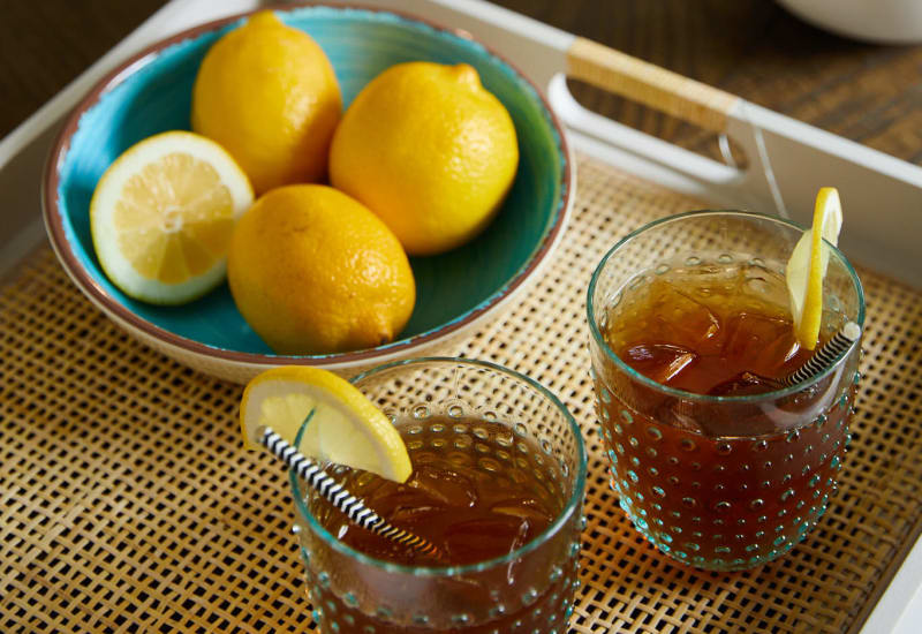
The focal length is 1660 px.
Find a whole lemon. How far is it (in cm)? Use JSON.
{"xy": [427, 155], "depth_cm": 59.9}
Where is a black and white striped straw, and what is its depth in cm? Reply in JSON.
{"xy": [342, 496], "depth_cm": 46.2}
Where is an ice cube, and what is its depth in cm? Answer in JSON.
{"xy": [483, 537], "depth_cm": 48.2}
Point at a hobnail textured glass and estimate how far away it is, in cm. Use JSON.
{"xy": [719, 439], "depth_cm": 47.8}
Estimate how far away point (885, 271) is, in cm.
63.0
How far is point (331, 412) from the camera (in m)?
0.470
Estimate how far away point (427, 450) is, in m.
0.506
